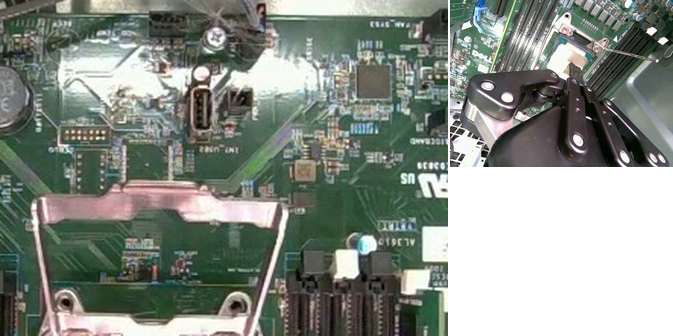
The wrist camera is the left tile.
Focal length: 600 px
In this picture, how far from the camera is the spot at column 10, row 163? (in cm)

19.1 cm

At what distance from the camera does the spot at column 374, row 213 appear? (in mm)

205 mm

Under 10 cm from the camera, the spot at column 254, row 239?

No

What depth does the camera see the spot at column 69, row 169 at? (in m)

0.193 m

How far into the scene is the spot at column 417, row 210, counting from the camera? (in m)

0.207 m

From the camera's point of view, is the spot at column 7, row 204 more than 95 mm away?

Yes

